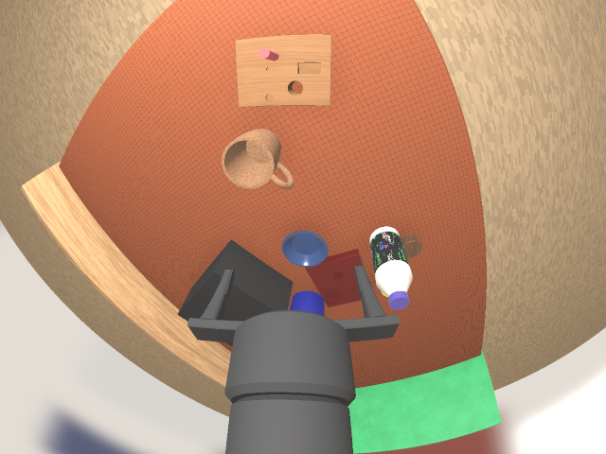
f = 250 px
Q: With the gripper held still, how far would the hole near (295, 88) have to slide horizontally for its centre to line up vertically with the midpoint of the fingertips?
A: approx. 108 mm
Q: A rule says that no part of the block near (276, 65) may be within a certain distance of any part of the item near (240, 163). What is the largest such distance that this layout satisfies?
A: approx. 36 mm
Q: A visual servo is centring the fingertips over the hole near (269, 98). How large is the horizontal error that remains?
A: approx. 111 mm
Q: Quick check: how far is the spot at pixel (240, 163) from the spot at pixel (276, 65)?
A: approx. 157 mm
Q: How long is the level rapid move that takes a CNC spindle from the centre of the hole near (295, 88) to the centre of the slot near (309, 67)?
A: approx. 33 mm
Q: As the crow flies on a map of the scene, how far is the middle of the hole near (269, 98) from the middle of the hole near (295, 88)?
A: approx. 37 mm
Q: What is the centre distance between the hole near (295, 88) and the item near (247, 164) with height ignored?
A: approx. 113 mm
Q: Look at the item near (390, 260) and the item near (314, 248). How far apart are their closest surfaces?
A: approx. 78 mm
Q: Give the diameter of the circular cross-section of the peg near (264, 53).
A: approx. 12 mm
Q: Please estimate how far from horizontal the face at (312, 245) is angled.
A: approx. 1°
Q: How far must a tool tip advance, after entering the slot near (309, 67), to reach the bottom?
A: approx. 12 mm
